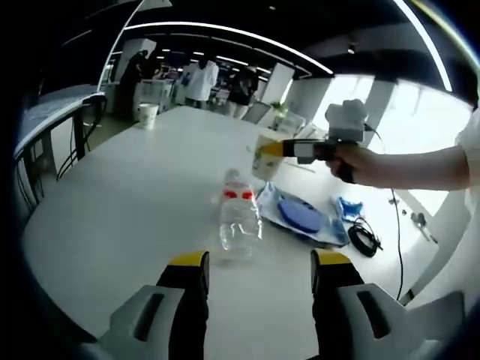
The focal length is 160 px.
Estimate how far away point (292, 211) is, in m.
0.31
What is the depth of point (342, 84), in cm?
310.4
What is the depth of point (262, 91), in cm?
499.6
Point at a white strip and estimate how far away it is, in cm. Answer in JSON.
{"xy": [297, 52], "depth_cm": 288.8}
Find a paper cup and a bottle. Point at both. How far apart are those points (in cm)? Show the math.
Paper cup: pixel (265, 165), depth ≈ 29.9 cm
Bottle: pixel (241, 221), depth ≈ 19.7 cm
Gap in the image plane ≈ 9.1 cm
Depth gap = 29.9 − 19.7 = 10.2 cm
Straight-line distance = √(gap in the image plane² + depth gap²) = √(9.1² + 10.2²) = 13.7 cm
